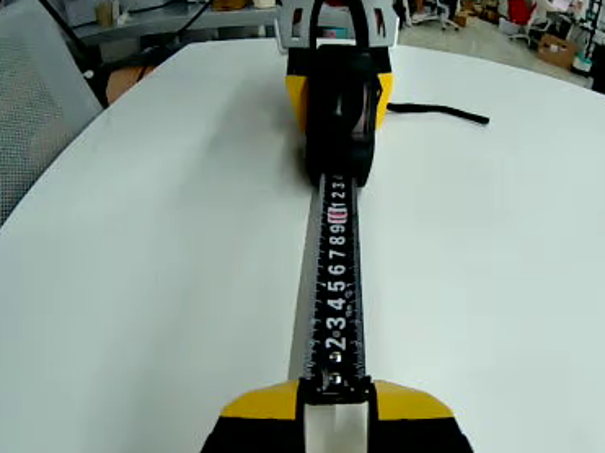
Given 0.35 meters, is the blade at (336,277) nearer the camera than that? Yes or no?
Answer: Yes.
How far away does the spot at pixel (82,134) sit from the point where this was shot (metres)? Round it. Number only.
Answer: 0.31
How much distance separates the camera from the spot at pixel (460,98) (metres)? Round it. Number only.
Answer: 0.36
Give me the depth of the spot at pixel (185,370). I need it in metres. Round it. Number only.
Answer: 0.15
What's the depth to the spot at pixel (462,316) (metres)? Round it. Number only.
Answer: 0.16
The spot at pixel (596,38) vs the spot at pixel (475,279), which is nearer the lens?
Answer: spot at pixel (475,279)
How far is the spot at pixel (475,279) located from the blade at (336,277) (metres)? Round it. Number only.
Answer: 0.08
